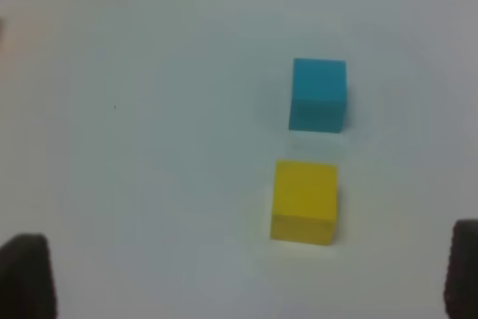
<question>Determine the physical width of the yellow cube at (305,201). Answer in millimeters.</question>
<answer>It's about 40 mm across.</answer>
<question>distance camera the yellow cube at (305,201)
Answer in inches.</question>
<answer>Around 13.9 in.</answer>
